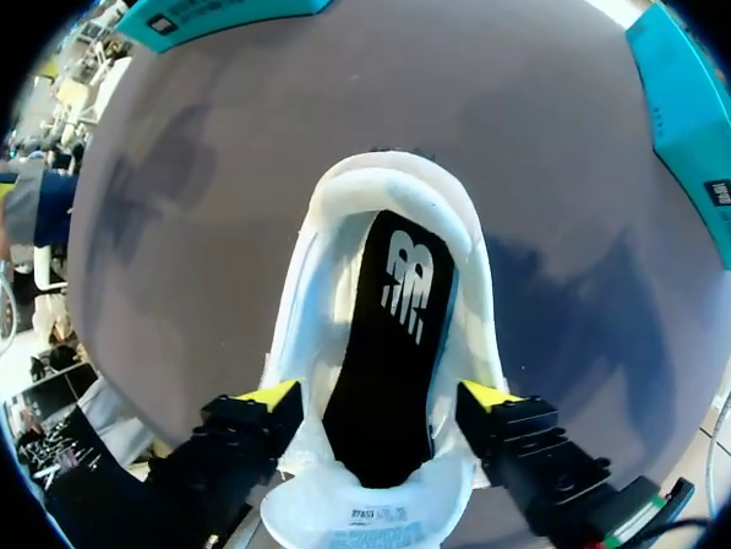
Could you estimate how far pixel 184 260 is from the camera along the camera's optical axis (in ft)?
0.696

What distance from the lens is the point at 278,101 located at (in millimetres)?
184

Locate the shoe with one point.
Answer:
(327, 295)

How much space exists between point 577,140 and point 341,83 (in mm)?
211

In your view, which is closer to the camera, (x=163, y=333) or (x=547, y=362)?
(x=547, y=362)

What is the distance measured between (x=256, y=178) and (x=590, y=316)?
30.9cm

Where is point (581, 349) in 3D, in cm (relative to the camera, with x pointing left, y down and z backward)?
(-18.8, 6.3, -16.0)

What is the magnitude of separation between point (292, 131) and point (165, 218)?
0.549ft

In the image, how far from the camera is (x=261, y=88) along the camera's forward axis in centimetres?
18.6

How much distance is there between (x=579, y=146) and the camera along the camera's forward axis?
0.477 ft

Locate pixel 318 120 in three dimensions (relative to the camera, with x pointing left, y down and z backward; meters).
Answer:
(0.039, -0.125, -0.180)

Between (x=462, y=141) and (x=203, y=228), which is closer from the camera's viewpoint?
(x=462, y=141)

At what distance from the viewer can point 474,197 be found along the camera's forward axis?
16.7 centimetres

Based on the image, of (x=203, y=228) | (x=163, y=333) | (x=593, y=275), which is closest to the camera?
(x=593, y=275)

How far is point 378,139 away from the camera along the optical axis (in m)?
0.175

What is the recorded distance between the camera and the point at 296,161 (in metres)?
0.186

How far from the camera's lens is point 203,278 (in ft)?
0.686

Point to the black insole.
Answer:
[394, 344]

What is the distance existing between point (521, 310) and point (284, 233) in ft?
0.624

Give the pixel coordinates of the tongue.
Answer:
(370, 517)
